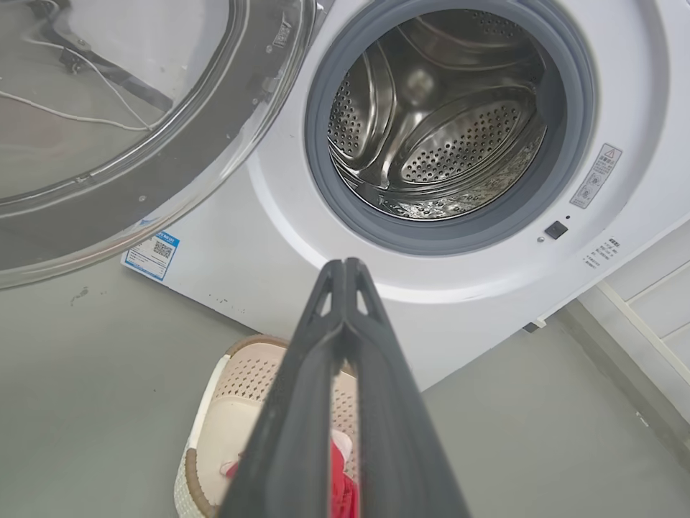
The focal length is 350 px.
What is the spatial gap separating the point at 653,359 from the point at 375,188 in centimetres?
169.9

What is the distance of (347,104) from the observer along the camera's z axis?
0.76 meters

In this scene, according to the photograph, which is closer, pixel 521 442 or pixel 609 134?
pixel 609 134

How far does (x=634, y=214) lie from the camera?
436 millimetres

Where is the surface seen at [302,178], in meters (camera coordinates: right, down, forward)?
(-0.059, -0.112, 0.489)

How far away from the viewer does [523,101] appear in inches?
27.85

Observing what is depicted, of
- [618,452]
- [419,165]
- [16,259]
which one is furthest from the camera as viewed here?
[618,452]

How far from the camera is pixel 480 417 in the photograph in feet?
2.94

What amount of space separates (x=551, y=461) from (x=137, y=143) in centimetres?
115.6

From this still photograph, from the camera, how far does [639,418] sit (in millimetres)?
1367

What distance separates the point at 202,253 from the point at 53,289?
0.791 feet

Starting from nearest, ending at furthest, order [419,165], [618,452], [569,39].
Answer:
[569,39]
[419,165]
[618,452]

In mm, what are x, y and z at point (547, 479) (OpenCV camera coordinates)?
(508, 555, 867)

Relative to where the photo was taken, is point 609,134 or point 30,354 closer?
point 609,134

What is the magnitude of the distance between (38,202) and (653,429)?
6.500ft

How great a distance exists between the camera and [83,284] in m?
0.58

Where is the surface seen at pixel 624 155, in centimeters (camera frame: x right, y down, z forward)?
(34.2, -12.6, 41.1)

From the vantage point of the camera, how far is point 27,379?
459mm

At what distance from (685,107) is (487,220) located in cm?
25.1

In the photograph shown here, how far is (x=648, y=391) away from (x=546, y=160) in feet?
5.90

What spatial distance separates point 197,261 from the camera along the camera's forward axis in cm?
57.9

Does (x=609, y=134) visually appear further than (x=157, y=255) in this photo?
No

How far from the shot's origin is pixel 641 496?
1.03 metres
